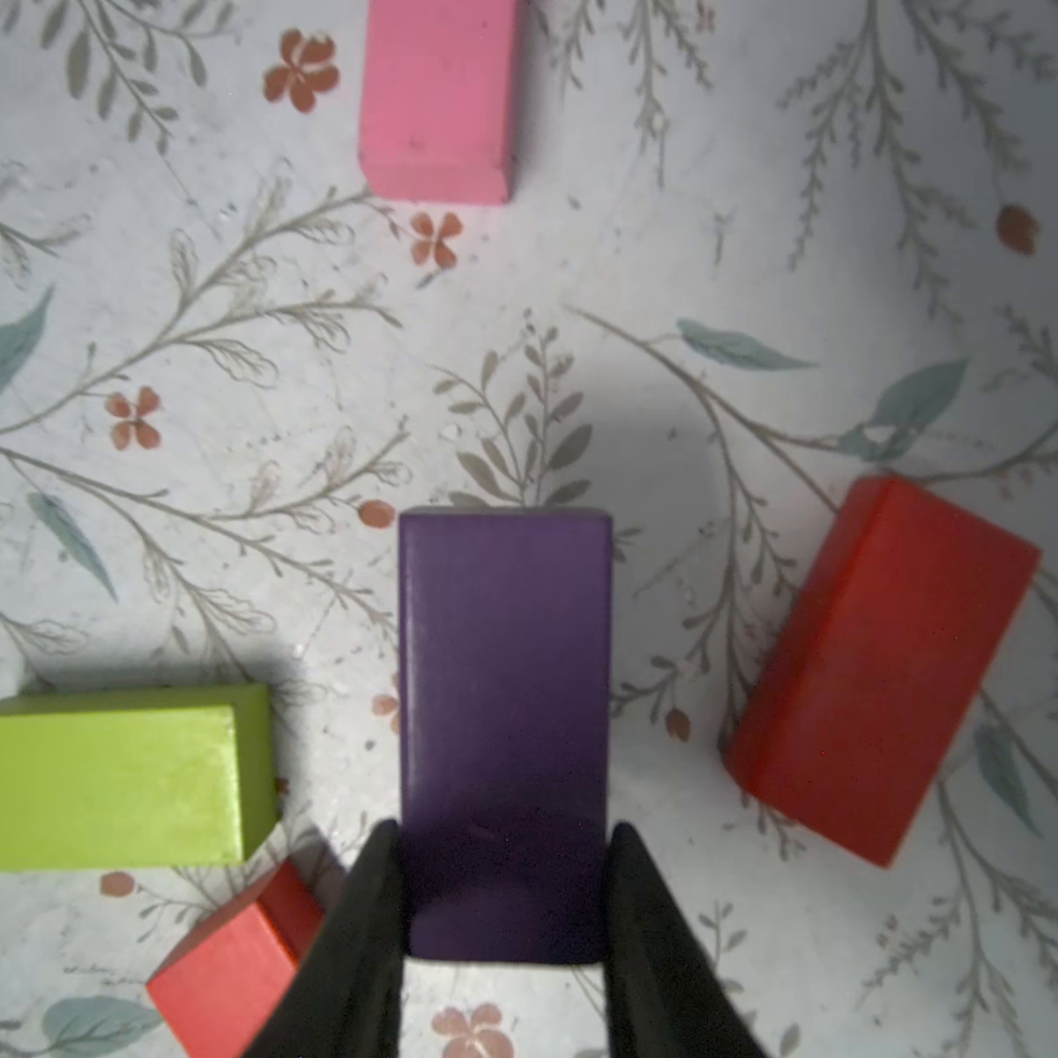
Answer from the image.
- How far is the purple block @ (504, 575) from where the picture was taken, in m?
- 0.081 metres.
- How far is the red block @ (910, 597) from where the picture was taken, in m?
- 0.105 metres.
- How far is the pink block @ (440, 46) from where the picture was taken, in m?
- 0.110 metres.
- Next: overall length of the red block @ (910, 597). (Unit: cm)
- It measures roughly 5.9 centimetres.
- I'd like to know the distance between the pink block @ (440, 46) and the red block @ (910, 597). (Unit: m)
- It's about 0.126 metres.
